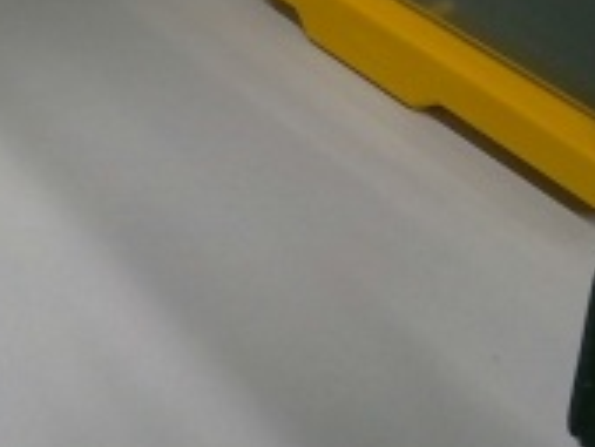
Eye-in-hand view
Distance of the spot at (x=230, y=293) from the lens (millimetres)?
205mm

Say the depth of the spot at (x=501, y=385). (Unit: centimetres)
19.8cm

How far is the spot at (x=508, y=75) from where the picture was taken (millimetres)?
245mm

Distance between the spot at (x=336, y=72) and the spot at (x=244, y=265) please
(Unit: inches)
3.6in

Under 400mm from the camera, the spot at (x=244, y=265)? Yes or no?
Yes

